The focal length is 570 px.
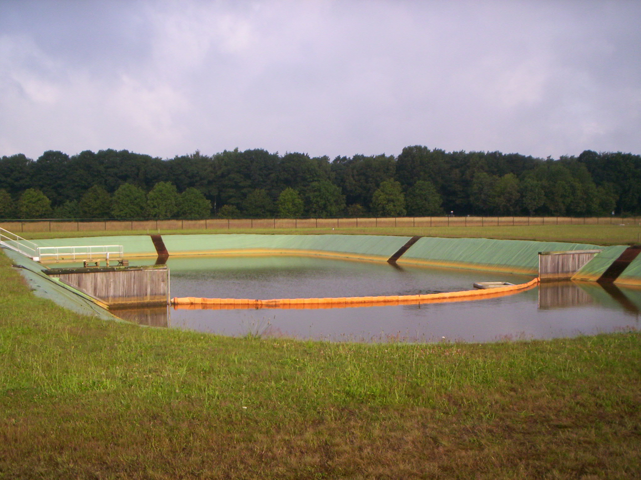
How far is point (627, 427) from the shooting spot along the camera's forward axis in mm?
5832

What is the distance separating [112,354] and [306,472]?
531 centimetres

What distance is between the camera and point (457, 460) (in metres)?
5.14

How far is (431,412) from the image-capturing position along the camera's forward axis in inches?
251

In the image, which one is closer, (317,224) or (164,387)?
(164,387)

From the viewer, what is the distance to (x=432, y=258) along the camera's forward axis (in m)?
37.3

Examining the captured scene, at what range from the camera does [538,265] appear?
94.1 feet

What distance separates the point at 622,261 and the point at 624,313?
9.63 m

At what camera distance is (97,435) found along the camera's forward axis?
5.72 meters

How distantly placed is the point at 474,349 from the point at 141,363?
5.39m

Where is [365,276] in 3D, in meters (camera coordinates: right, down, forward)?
(2.42, 1.95, 30.45)

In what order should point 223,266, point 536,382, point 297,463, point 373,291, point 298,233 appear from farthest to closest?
1. point 298,233
2. point 223,266
3. point 373,291
4. point 536,382
5. point 297,463

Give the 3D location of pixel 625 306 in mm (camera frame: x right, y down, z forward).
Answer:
(10997, 2416, 20578)

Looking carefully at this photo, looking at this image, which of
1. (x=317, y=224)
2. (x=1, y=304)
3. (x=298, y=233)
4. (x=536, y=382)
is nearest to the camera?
(x=536, y=382)

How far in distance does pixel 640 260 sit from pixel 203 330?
21727 millimetres

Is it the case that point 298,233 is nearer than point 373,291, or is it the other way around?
point 373,291

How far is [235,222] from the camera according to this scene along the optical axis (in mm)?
67625

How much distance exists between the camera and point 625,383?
7250mm

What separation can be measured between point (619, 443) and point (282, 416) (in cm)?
337

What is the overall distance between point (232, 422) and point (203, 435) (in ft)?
1.50

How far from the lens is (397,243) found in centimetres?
4191

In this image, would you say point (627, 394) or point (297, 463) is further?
point (627, 394)

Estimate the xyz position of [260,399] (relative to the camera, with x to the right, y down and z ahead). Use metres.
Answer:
(-0.71, 1.90, 6.77)
